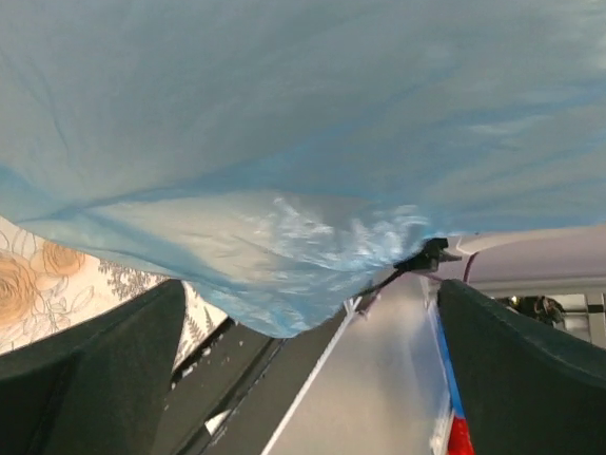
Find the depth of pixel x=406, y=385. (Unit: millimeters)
755 millimeters, roughly.

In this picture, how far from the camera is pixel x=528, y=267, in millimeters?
Its depth is about 835 millimeters.

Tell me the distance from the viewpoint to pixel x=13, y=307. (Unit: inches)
I'd estimate 10.0 inches.

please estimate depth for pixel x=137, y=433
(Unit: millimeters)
110 millimeters, roughly.

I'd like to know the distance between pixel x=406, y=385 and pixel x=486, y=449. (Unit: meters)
About 0.695 meters.

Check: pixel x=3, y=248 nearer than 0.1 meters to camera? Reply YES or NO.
NO

